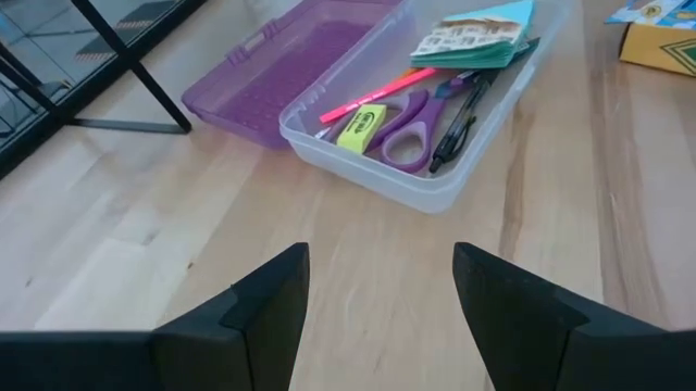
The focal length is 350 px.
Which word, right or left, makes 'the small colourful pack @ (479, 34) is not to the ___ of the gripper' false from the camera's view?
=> right
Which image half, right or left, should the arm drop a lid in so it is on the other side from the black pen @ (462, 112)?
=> left
